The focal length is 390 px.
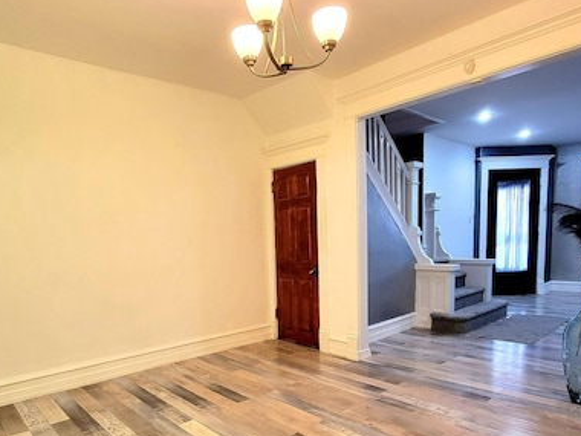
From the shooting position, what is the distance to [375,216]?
5.26 m

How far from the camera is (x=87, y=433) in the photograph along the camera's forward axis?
2499 millimetres

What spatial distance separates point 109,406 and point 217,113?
3353 mm

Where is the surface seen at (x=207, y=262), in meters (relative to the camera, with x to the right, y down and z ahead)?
(-1.00, 0.55, 4.54)

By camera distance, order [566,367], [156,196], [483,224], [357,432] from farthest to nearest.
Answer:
1. [483,224]
2. [156,196]
3. [566,367]
4. [357,432]

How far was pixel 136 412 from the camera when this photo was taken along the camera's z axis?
2858 millimetres

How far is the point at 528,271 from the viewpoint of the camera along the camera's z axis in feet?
28.6

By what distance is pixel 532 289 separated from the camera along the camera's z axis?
8698 mm

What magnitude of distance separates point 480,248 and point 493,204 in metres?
0.98

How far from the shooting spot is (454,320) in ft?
17.3

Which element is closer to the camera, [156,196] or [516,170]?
[156,196]

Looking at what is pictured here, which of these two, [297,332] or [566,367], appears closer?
[566,367]

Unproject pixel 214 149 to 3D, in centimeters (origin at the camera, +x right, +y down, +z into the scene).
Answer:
(-91, -77, 471)

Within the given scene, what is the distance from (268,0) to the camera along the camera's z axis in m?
1.93

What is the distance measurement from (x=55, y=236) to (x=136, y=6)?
201cm

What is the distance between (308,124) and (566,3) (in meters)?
2.43

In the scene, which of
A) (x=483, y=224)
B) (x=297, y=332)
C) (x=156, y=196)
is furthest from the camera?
(x=483, y=224)

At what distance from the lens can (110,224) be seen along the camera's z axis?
3792mm

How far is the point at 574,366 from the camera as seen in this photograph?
3108 millimetres

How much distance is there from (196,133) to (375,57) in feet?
6.58

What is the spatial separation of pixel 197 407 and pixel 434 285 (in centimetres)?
388

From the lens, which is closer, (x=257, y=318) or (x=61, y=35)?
(x=61, y=35)

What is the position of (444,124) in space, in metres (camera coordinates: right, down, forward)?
(2.54, -1.50, 7.16)
